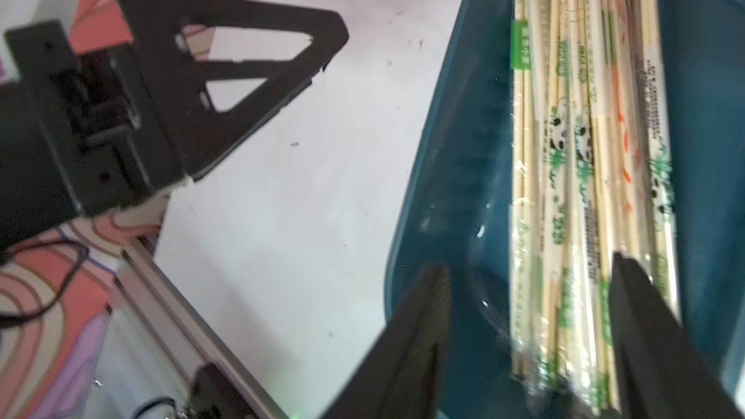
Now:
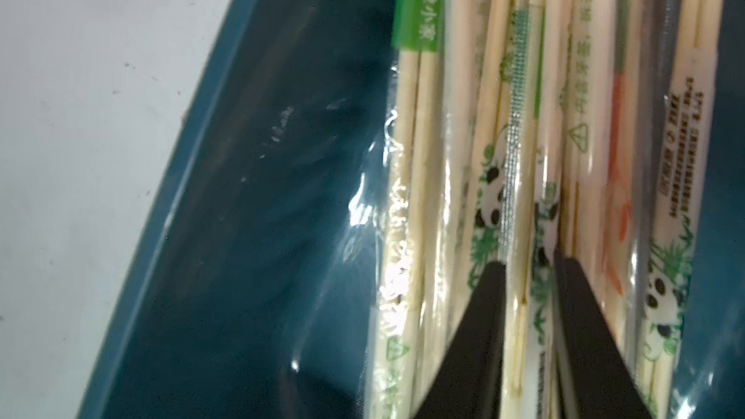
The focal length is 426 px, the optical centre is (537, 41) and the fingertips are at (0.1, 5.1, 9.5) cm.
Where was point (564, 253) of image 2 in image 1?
[591, 155]
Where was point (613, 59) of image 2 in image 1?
[604, 55]
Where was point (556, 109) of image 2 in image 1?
[580, 83]
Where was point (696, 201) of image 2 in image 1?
[664, 126]
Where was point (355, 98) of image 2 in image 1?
[498, 102]
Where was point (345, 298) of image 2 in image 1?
[498, 205]
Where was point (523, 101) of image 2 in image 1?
[568, 83]
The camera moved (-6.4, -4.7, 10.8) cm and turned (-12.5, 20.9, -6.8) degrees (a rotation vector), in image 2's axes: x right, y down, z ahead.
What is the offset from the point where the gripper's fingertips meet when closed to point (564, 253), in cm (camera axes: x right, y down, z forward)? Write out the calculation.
Match in image 1: (591, 155)
Lens distortion: small
Corrected for the turn = (591, 155) rotated by (12.5, -20.9, 6.8) degrees = (425, 56)
Shift in y = 56 - 253 = -197 px
Pixels from centre = 56 - 41 = 15 px
Depth = (focal length × move down - pixels from centre × move ahead) / shift = (426 × (-4.7) - 15 × 10.8) / (-197) = (-2002.2 - 162) / (-197) = -2164.2 / (-197) = 11.0 cm
Right of the camera ≈ 0.7 cm
Down from the camera ≈ 5.1 cm
Offset = (right, down, depth) - fingertips = (0.7, 5.1, 11.0) - (0.1, 5.1, 9.5) = (0.6, 0.0, 1.5) cm
Is that point where the fingertips would close? maybe
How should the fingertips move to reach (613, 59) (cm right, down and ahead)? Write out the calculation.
Match in image 1: (604, 55)
Lens distortion: small
Corrected for the turn = (604, 55) rotated by (12.5, -20.9, 6.8) degrees = (450, -41)
Shift in x = 450 - 613 = -163 px
Pixels from centre = 450 - 537 = -87 px
Depth = (focal length × move right - pixels from centre × move ahead) / shift = (426 × (-6.4) - (-87) × 10.8) / (-163) = (-2726.4 - (-939.6)) / (-163) = -1786.8 / (-163) = 11.0 cm
Right of the camera = (x - centre x) × depth / focal length = (613 - 537) × 11.0 / 426 = 2.0 cm
Down from the camera = (y - centre y) × depth / focal length = (59 - 41) × 11.0 / 426 = 0.5 cm
Offset = (right, down, depth) - fingertips = (2.0, 0.5, 11.0) - (0.1, 5.1, 9.5) = (1.9, -4.6, 1.5) cm
Is that point where the fingertips would close? no
